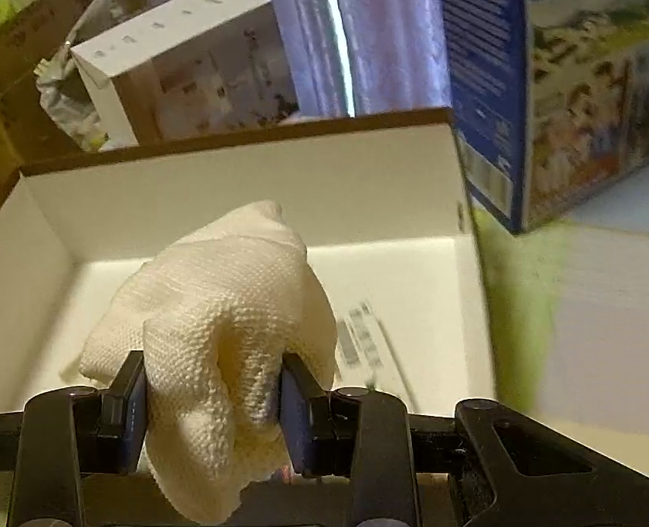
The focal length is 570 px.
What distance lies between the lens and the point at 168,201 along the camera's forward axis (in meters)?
0.429

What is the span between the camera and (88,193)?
16.80 inches

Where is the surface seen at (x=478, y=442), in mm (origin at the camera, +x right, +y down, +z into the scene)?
(24, 27, 83)

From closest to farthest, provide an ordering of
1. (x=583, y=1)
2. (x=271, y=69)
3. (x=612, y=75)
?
(x=583, y=1) → (x=612, y=75) → (x=271, y=69)

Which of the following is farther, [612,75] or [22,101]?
[22,101]

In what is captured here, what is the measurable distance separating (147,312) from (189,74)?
1.380 feet

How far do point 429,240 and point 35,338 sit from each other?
0.323m

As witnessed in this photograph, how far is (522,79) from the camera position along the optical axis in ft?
1.115

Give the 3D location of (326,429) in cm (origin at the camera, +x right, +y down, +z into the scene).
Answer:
(0.1, 2.9, 10.0)

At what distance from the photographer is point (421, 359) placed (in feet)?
1.220

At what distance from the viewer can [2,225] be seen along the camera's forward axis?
1.287 feet

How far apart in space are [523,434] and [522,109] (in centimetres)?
31.3

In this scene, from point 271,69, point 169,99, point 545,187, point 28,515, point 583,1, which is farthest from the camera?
point 271,69

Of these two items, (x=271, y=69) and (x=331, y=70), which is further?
(x=331, y=70)

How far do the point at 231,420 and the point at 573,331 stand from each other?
30.4 centimetres

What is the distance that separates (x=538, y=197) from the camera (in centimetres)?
41.3

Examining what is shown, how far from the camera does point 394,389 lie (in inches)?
13.01

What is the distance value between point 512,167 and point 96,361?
0.335 m

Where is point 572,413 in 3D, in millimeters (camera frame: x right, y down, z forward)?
(155, 91, 324)

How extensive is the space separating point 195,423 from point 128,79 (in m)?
0.420

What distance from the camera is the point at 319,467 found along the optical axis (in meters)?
0.100

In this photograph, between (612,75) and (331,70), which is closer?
(612,75)

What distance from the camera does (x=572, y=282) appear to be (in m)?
0.393
